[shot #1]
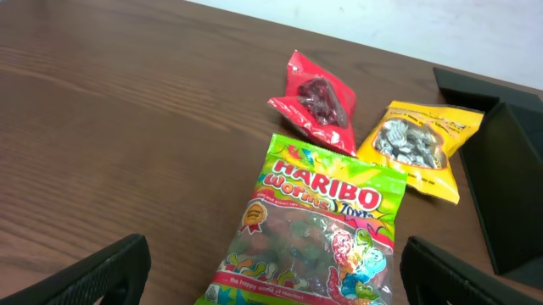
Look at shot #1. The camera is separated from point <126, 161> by 272 mm.
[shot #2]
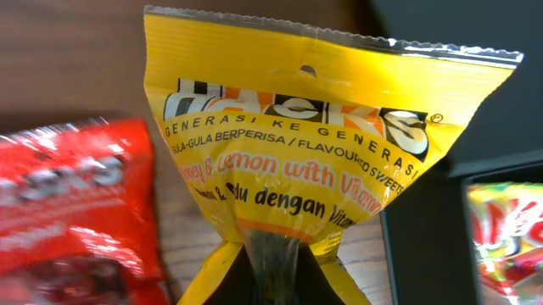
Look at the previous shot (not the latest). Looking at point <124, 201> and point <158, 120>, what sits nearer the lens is point <124, 201>.
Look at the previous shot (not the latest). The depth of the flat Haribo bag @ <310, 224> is 229 mm.
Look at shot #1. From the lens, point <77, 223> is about 222 mm away.
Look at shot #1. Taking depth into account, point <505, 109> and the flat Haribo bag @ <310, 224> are 263 mm apart.
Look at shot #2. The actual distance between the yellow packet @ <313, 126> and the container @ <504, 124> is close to 91 mm.
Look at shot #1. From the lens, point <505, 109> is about 304 mm away.
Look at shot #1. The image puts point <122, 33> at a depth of 441 mm.
